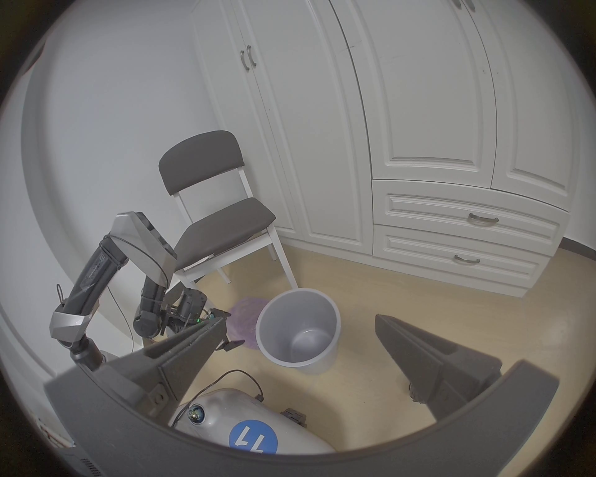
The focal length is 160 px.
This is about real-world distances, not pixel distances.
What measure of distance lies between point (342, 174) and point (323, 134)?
0.535 ft

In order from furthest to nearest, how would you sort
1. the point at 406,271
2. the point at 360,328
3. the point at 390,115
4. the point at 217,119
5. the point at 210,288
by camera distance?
the point at 210,288 → the point at 217,119 → the point at 406,271 → the point at 360,328 → the point at 390,115

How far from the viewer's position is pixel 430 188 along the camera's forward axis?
1.310ft

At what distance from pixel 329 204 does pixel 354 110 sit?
0.383 meters

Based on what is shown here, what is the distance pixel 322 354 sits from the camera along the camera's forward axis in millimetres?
302

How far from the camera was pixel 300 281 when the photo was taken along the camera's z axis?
81.6 cm

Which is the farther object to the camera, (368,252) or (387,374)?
(368,252)

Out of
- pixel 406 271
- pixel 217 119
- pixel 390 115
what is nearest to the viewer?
pixel 390 115

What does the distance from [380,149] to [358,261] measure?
54.3cm

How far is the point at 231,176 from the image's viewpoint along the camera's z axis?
3.609ft

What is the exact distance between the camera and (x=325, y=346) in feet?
1.682

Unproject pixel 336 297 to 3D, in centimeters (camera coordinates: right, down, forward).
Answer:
(17.1, 25.7, 68.4)

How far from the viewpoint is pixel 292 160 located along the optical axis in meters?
0.659

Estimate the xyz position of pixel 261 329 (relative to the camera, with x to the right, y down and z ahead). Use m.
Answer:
(-0.101, 0.249, 0.400)

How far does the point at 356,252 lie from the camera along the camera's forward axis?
77.3cm

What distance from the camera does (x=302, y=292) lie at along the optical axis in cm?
47.4

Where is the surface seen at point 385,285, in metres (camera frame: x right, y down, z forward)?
(0.395, 0.207, 0.652)

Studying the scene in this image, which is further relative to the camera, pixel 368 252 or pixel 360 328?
pixel 368 252

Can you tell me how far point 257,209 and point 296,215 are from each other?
322 millimetres

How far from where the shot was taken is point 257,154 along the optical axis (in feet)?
2.451

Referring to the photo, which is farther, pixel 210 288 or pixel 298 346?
pixel 210 288

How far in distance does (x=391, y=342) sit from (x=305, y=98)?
2.208 ft

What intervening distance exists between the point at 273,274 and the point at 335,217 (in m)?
0.477
